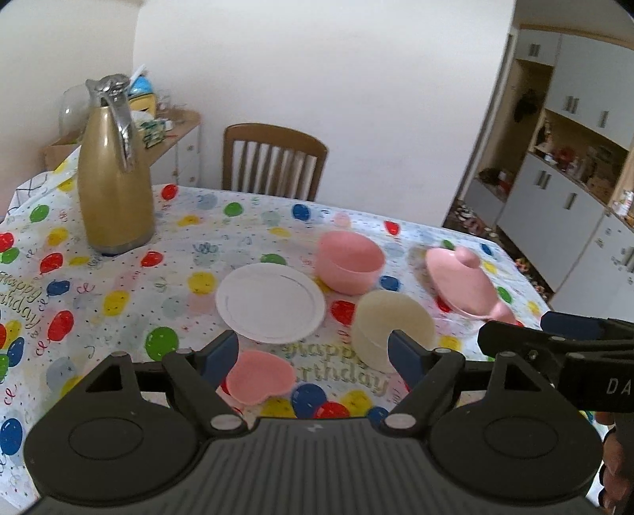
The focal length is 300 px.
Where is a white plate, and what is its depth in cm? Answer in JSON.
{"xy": [269, 303], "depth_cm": 41.6}
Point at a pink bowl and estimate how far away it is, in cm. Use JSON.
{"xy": [364, 263], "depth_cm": 50.5}
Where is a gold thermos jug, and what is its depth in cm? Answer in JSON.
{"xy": [113, 170], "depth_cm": 35.7}
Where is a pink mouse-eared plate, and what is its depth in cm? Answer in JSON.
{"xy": [258, 376], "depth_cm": 30.9}
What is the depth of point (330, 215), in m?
0.650
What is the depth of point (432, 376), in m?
0.079
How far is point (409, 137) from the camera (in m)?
1.233
